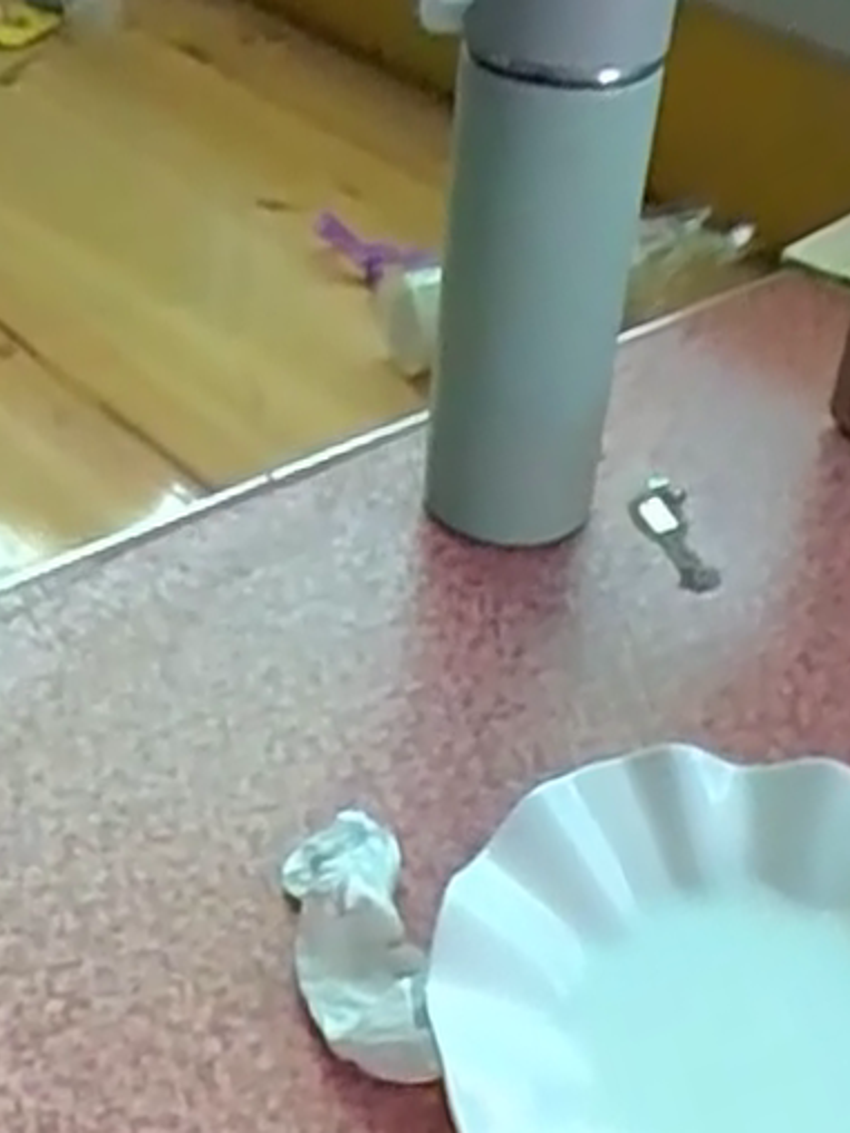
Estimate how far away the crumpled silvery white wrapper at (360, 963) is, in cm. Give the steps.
Endpoints: (343, 810), (388, 1082)
Physical span ≈ 7.7 cm
Span in pixels = √((388 - 343)² + (1082 - 810)²) = 276 px
Focal length ≈ 1580 px
Depth = focal length × physical span / span in pixels = 1580 × 7.7 / 276 = 44.1 cm
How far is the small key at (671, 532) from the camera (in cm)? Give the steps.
Endpoints: (645, 486), (718, 587)
Physical span ≈ 4.9 cm
Span in pixels = √((718 - 645)² + (587 - 486)²) = 125 px
Depth = focal length × physical span / span in pixels = 1580 × 4.9 / 125 = 61.9 cm
